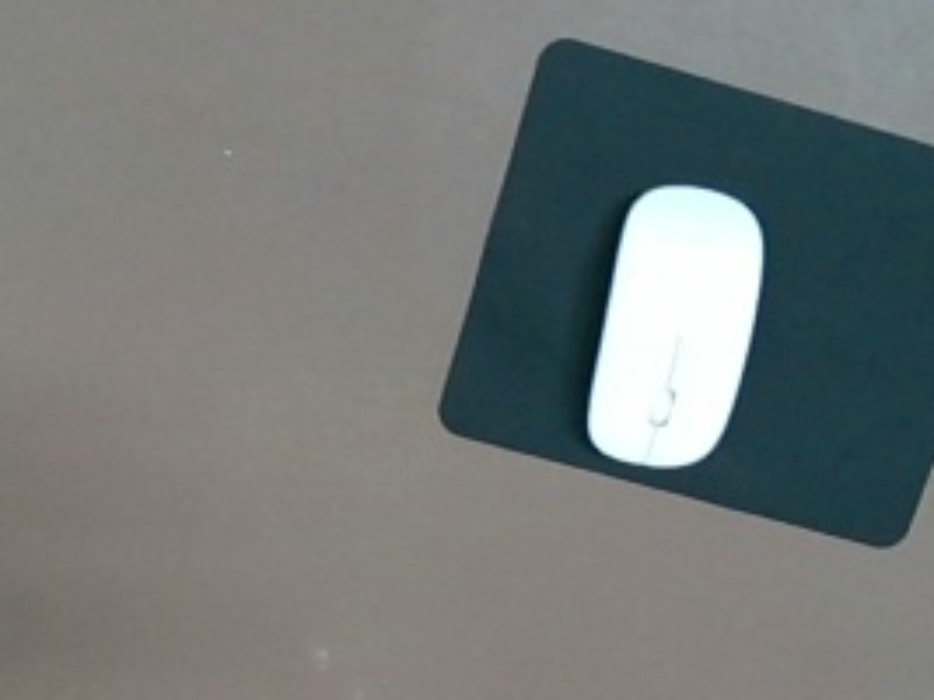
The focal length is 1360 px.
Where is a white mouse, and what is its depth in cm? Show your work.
Position in the image: (690, 253)
Endpoints: (651, 467), (704, 189)
Apparent size = √((704 − 651)² + (467 − 189)²) = 283 px
Actual size ≈ 11.1 cm
Distance from the camera = focal length × actual size ÷ apparent size = 1360 × 11.1 ÷ 283 = 53.3 cm
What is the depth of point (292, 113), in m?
0.53
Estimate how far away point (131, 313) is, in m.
0.55
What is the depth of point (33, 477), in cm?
56.4
